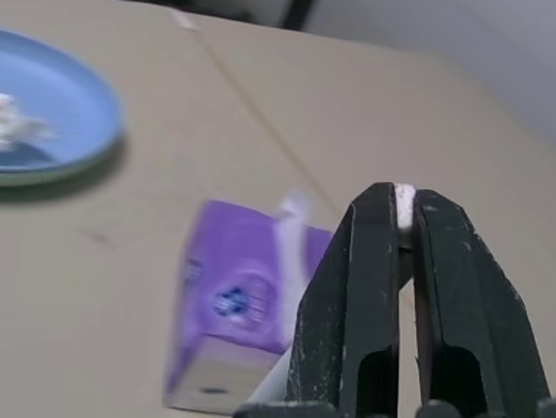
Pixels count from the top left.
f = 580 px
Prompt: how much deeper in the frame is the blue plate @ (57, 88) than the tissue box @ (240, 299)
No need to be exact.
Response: 0.19 m

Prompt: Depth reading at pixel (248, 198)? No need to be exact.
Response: 0.53 m

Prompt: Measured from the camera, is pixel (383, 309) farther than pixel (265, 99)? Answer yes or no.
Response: No

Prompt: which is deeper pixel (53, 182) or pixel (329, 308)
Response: Pixel (53, 182)

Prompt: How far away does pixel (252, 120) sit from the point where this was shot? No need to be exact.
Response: 0.65 m

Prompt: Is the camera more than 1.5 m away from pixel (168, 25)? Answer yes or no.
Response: No

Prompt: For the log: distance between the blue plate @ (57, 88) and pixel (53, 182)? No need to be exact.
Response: 0.12 m

